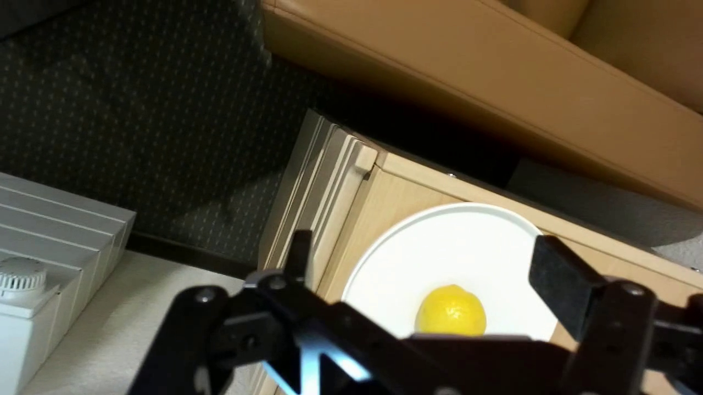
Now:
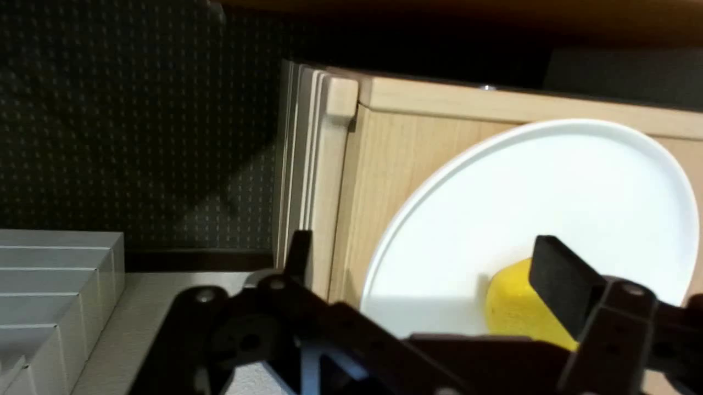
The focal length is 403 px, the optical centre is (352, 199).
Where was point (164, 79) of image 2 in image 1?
[207, 97]
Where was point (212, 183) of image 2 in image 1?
[219, 191]
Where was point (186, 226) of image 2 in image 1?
[184, 222]
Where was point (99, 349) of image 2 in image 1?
[92, 305]
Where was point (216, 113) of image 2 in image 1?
[241, 134]
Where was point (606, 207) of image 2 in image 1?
[509, 267]
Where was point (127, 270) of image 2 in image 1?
[127, 246]
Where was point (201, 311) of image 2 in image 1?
on the gripper
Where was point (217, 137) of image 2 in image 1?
[235, 154]
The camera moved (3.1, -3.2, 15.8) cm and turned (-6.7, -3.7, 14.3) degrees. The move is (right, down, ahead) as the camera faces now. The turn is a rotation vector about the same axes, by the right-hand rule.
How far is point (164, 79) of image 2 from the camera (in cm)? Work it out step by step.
Match in image 1: (207, 97)
Lens distortion: small
With the camera's turn undone = (207, 97) rotated by (6.7, 3.7, -14.3) degrees = (205, 85)
Disparity in x = 205 - 164 = 41 px
Pixels from centre = 205 - 352 = -147 px
Depth = (focal length × move right - pixels from centre × move ahead) / disparity = (403 × 3.1 - (-147) × 15.8) / 41 = (1249.3 - (-2322.6)) / 41 = 3571.9 / 41 = 87.1 cm
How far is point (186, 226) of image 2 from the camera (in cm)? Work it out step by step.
Match in image 1: (184, 222)
Lens distortion: small
With the camera's turn undone = (184, 222) rotated by (6.7, 3.7, -14.3) degrees = (219, 212)
Disparity in x = 219 - 186 = 33 px
Pixels from centre = 219 - 352 = -133 px
Depth = (focal length × move right - pixels from centre × move ahead) / disparity = (403 × 3.1 - (-133) × 15.8) / 33 = (1249.3 - (-2101.4)) / 33 = 3350.7 / 33 = 101.5 cm
